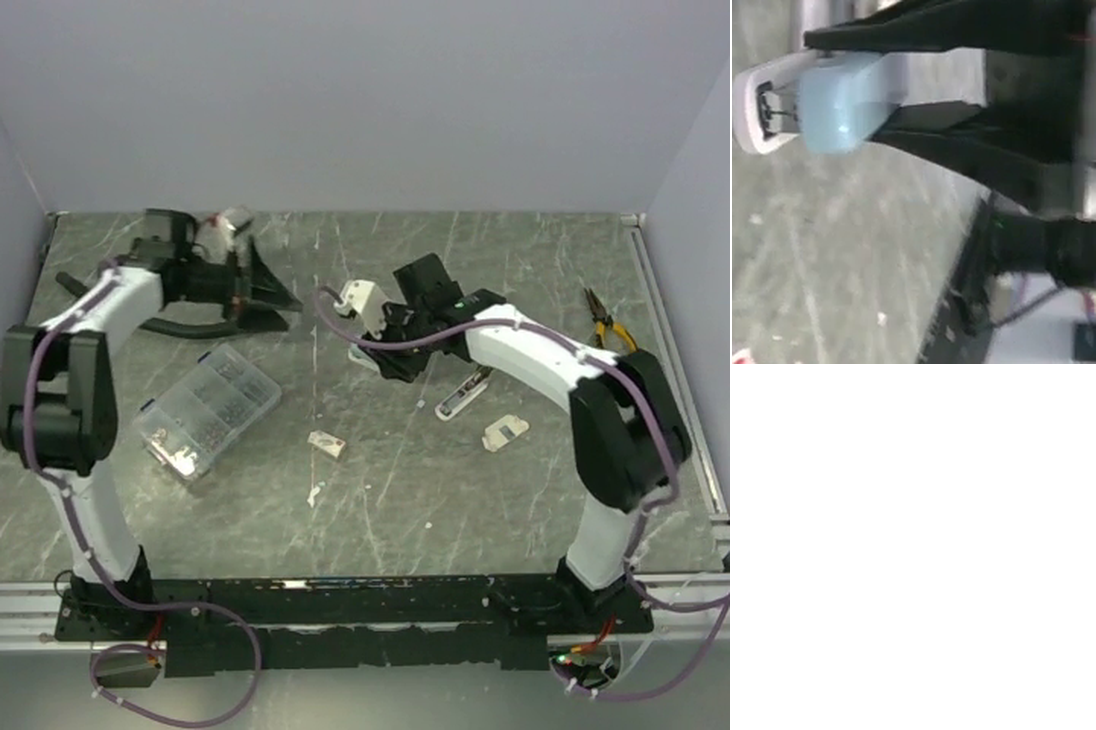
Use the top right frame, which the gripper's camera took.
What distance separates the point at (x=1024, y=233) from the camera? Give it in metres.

Approx. 0.680 metres

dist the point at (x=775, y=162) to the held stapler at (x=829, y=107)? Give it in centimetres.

Approx. 16.6 centimetres

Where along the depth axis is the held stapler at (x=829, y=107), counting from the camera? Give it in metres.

Approx. 0.234 metres

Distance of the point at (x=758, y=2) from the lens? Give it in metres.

Approx. 0.384 metres

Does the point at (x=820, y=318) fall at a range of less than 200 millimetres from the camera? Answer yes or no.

No

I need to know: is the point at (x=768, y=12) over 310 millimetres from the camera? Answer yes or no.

Yes

